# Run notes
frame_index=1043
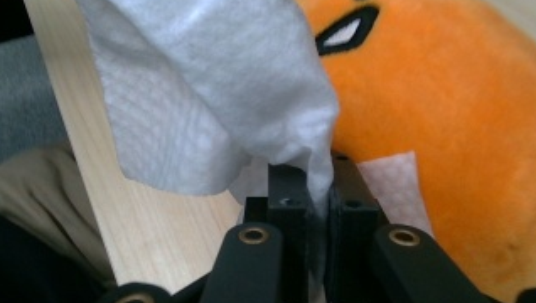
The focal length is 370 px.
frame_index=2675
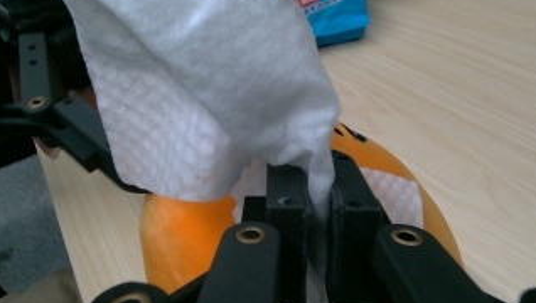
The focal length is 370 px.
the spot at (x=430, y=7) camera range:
38 cm.
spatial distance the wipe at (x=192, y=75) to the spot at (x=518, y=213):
22 cm.
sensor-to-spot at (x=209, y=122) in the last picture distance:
9 cm.
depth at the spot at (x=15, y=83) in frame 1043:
127 cm.
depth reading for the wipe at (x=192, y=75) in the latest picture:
8 cm.
